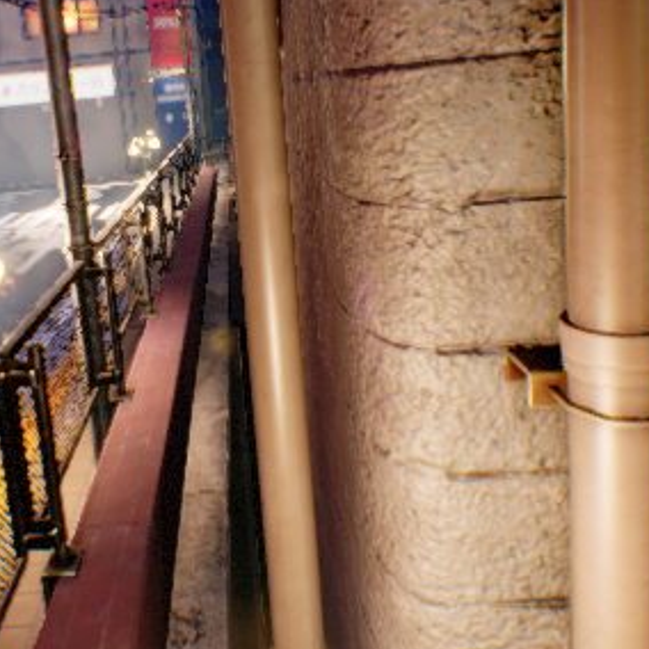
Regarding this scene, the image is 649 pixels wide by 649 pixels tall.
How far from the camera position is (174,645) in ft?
15.6

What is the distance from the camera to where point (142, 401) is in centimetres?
627

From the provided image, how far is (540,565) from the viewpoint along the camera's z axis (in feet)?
7.94

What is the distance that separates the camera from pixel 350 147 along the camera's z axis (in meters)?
2.21

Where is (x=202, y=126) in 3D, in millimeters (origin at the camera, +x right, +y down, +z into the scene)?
(-6329, -10268, 36096)

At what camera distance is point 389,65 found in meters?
1.96

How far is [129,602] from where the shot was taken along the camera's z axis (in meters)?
3.94

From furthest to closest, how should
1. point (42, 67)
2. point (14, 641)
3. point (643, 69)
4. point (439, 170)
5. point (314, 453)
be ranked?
point (42, 67), point (14, 641), point (314, 453), point (439, 170), point (643, 69)

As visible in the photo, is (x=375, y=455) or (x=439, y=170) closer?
(x=439, y=170)

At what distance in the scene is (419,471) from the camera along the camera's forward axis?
2.33 metres

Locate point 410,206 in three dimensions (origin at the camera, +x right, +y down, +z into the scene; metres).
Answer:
(0.23, -0.34, 2.07)

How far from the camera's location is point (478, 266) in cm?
211

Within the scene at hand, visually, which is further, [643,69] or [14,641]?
[14,641]

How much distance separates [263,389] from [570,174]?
1285 mm

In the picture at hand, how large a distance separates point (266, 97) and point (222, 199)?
20.2 metres

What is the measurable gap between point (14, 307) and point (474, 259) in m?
13.1

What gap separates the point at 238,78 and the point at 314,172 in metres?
0.83

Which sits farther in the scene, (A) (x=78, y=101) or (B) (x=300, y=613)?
(A) (x=78, y=101)

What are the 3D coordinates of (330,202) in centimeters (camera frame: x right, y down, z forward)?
(1, -45, 263)

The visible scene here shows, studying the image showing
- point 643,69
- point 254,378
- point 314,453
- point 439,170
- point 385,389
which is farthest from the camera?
point 314,453

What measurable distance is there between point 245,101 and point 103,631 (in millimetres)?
2775

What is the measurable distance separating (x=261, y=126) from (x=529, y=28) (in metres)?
0.84

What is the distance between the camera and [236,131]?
234cm
